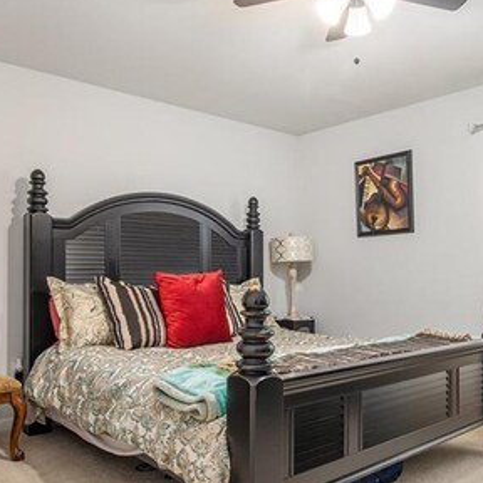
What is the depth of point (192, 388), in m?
2.100
